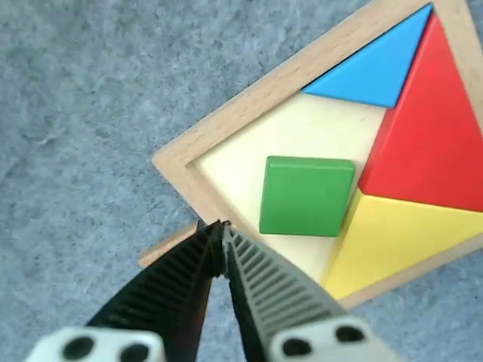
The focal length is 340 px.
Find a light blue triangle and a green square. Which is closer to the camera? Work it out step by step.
Light blue triangle: at (377, 68), depth ≈ 11.9 cm
Green square: at (305, 195), depth ≈ 14.1 cm
Comparison: 11.9 < 14.1
Closer: light blue triangle
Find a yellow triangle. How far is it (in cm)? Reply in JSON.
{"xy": [400, 234], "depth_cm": 15.2}
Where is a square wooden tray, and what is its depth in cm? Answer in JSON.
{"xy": [249, 98], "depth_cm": 12.4}
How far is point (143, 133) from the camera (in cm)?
14.0
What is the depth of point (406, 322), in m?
0.19
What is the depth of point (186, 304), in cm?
9.0
